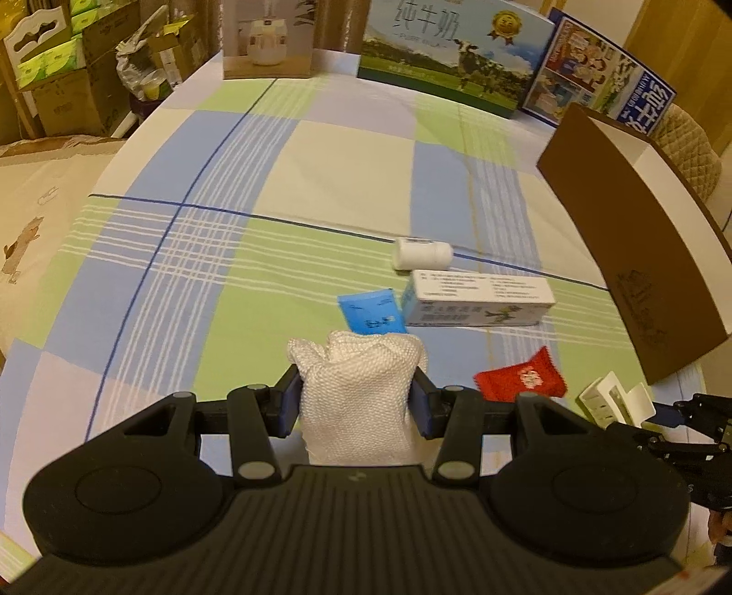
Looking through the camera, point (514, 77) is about 41.7 cm away.
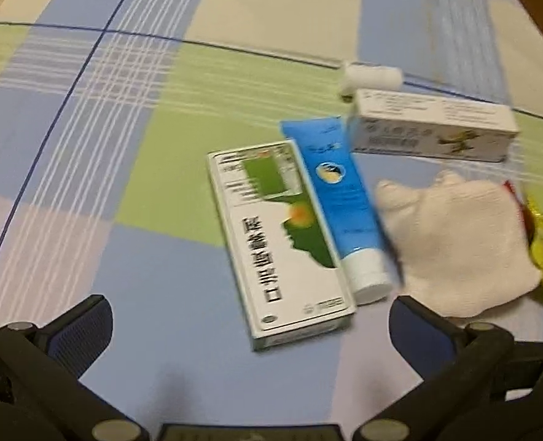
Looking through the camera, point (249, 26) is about 36.0 cm away.
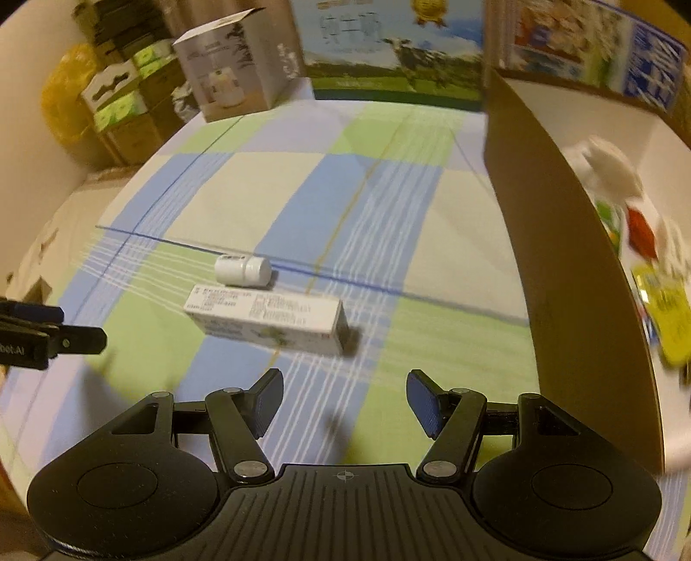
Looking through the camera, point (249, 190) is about 35.3 cm away.
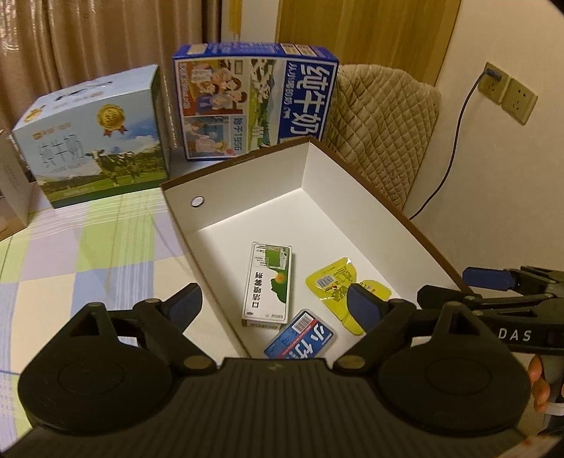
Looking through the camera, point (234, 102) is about 41.7 cm away.
